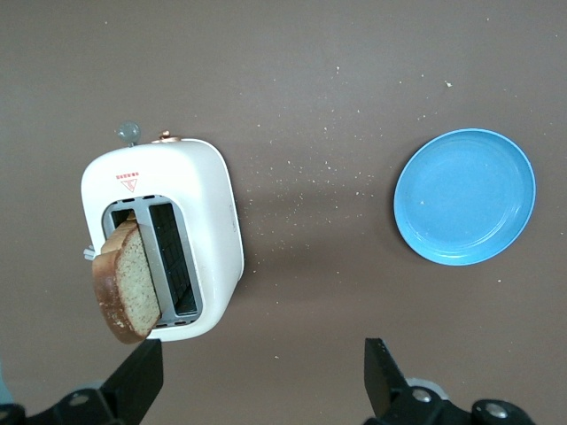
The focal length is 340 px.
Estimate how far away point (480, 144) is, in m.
0.475
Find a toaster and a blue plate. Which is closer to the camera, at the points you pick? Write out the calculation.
Toaster: pixel (172, 181), depth ≈ 34.3 cm
Blue plate: pixel (465, 195), depth ≈ 49.8 cm
Depths: 34.3 < 49.8
Closer to the camera: toaster
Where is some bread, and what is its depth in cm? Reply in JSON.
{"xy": [125, 291], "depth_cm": 31.0}
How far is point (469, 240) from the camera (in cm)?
51.2
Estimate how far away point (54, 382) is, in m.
0.594
